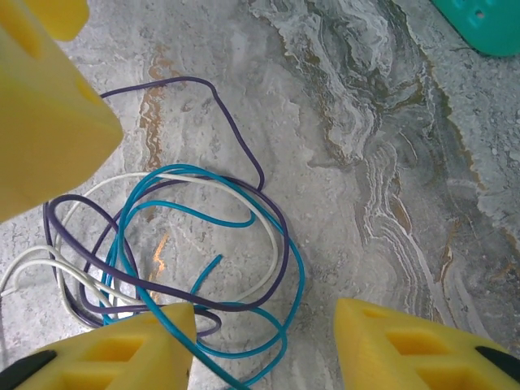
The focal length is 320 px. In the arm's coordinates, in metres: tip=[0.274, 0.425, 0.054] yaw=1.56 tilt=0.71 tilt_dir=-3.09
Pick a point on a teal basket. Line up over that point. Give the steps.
Teal basket: at (488, 23)
Going straight down, the gripper lands at: (268, 306)
Error right in the picture ≈ 0.091 m
Error up in the picture ≈ 0.107 m
Picture right, in the arm's axes = (cos(yaw), sin(yaw)) = (cos(1.56), sin(1.56)) = (0.011, 1.000)
Picture up, in the arm's axes = (-sin(yaw), cos(yaw)) = (-1.000, 0.011)
Move = error right × picture right + error up × picture up = 0.091 × (0.011, 1.000) + 0.107 × (-1.000, 0.011) = (-0.106, 0.092) m
Goal = tip + move = (0.274, 0.425) + (-0.106, 0.092) = (0.168, 0.517) m
Distance to move = √((-0.106)² + 0.092²) = 0.140 m
Lined up to begin with (within 0.02 m)? 0.140 ≥ 0.02, so no
